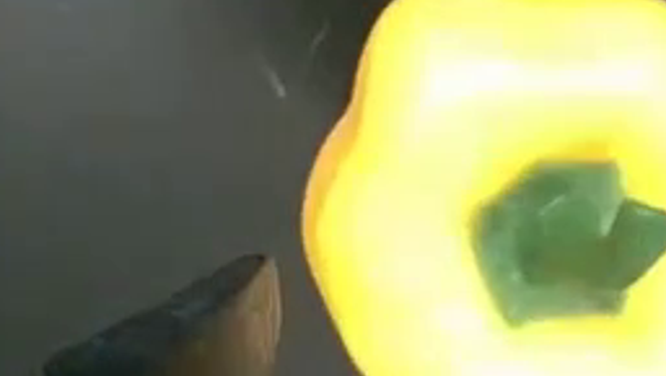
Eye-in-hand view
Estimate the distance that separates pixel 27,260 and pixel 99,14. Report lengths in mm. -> Pixel 27,260 and pixel 99,14 sit about 71 mm from each other.
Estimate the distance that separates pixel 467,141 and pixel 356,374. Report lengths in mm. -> Pixel 467,141 and pixel 356,374 sit about 129 mm from each other.
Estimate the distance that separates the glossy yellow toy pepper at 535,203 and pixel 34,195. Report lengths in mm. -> The glossy yellow toy pepper at 535,203 and pixel 34,195 sit about 147 mm from each other.
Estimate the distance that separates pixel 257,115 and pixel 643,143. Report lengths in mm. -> Pixel 257,115 and pixel 643,143 sit about 109 mm from each other.
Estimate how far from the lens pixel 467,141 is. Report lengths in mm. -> Looking through the camera, pixel 467,141 is about 126 mm away.
